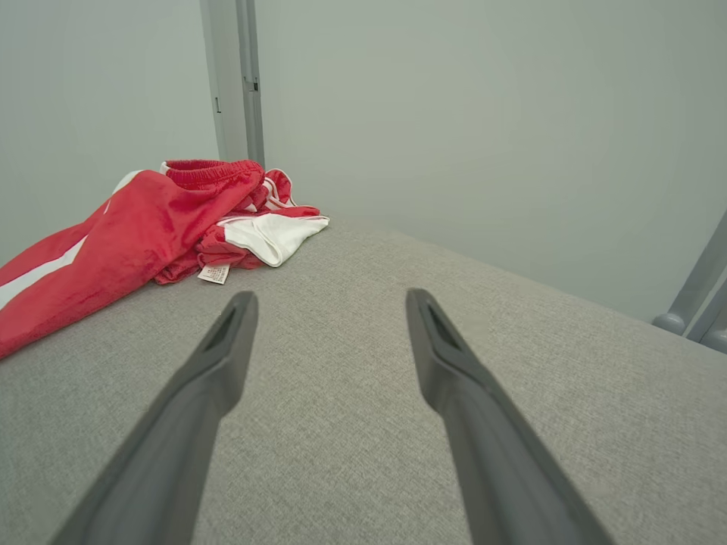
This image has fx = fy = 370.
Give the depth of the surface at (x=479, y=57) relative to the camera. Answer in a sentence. The distance from the camera to the surface at (x=479, y=57) is 635mm.
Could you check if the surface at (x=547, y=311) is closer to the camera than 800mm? yes
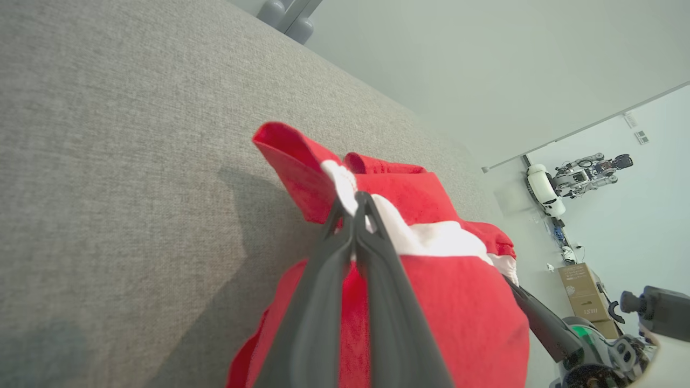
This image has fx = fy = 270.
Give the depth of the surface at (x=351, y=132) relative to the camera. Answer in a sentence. The distance from the camera to the surface at (x=351, y=132) is 237mm.
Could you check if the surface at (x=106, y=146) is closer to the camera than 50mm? no
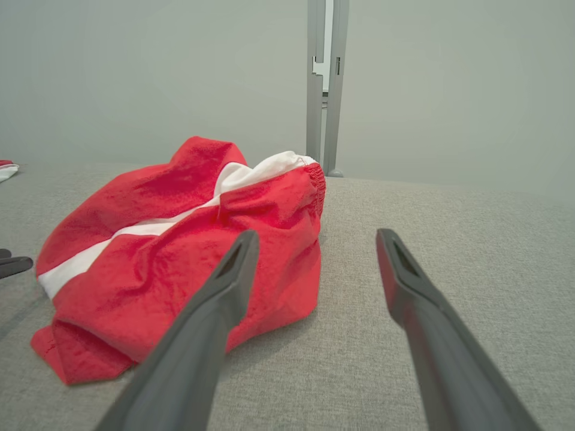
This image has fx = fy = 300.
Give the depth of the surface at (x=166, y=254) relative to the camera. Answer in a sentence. The distance from the camera to the surface at (x=166, y=254) is 194mm.
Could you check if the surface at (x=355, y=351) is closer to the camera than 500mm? yes
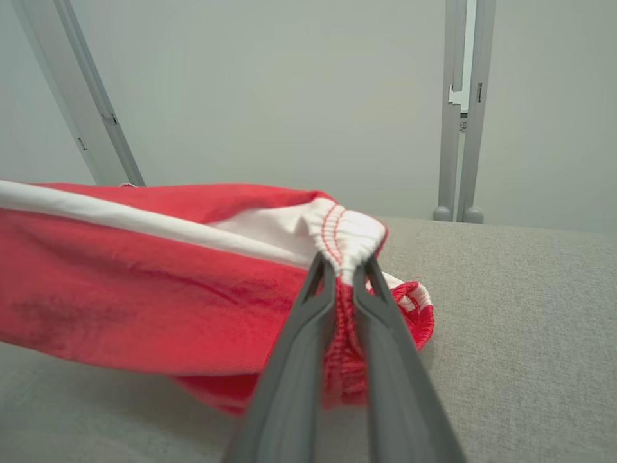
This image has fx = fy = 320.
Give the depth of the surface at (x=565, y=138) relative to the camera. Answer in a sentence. The distance from the camera to the surface at (x=565, y=138) is 543mm.
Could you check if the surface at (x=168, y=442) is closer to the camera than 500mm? yes
